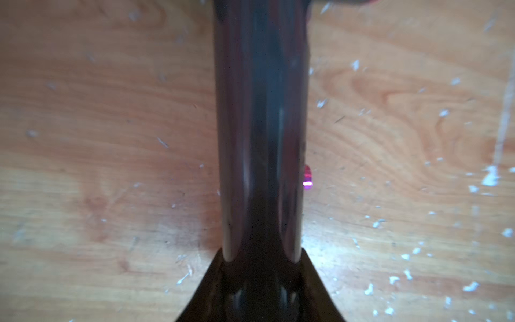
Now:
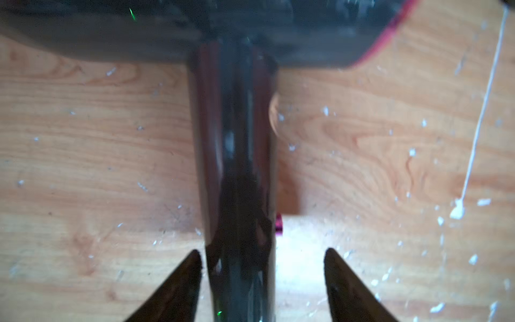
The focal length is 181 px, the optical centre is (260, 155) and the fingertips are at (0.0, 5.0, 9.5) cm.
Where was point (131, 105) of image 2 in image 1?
[154, 53]
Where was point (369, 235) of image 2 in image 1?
[400, 203]
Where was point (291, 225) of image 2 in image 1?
[319, 190]
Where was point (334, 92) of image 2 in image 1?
[364, 45]
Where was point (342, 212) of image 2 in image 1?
[372, 176]
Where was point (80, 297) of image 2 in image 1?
[89, 267]
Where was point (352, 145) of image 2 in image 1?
[381, 103]
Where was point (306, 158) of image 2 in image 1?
[334, 116]
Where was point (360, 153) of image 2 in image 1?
[390, 112]
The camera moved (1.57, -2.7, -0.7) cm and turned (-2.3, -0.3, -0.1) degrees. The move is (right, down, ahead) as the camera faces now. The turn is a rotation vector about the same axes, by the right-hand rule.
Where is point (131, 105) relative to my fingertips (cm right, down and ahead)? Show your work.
Match in image 1: (154, 53)
Lens distortion: small
Without the rotation = (154, 53) rotated by (2.3, 0.3, 0.1) degrees = (153, 43)
Disparity in y = 43 - 105 = -62 px
Pixels from centre = 43 - 155 = -112 px
Depth = (focal length · move down - pixels from centre · move ahead) / disparity = (181 · (-2.7) - (-112) · (-0.7)) / (-62) = (-488.7 - 78.4) / (-62) = -567.1 / (-62) = 9.1 cm
Right of the camera = (x - centre x) · depth / focal length = (131 - 260) · 9.1 / 181 = -6.5 cm
Down from the camera = (y - centre y) · depth / focal length = (105 - 155) · 9.1 / 181 = -2.5 cm
From the fingertips = (right, down, depth) - fingertips = (-6.5, -2.5, 9.1) - (0.0, 5.0, 9.5) = (-6.5, -7.5, -0.4) cm
If I closed now, would that point be between the fingertips? no
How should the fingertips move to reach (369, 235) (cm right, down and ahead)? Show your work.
Match in image 1: (400, 203)
Lens distortion: small
Without the rotation = (400, 203) rotated by (2.3, 0.3, 0.1) degrees = (400, 196)
Disparity in y = 196 - 235 = -39 px
Pixels from centre = 196 - 155 = 41 px
Depth = (focal length · move down - pixels from centre · move ahead) / disparity = (181 · (-2.7) - 41 · (-0.7)) / (-39) = (-488.7 - (-28.7)) / (-39) = -460 / (-39) = 11.8 cm
Right of the camera ≈ 7.1 cm
Down from the camera ≈ 4.9 cm
From the fingertips = (right, down, depth) - fingertips = (7.1, 4.9, 11.8) - (0.0, 5.0, 9.5) = (7.1, -0.1, 2.3) cm
If I closed now, would that point be between the fingertips? no
